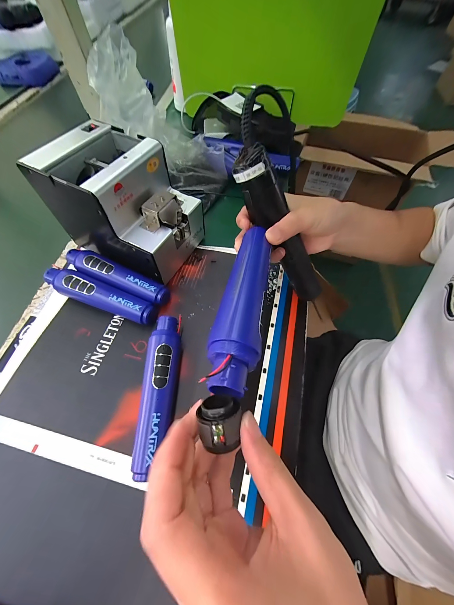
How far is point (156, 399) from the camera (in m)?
0.26
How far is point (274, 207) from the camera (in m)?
0.27
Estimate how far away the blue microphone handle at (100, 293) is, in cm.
33.7
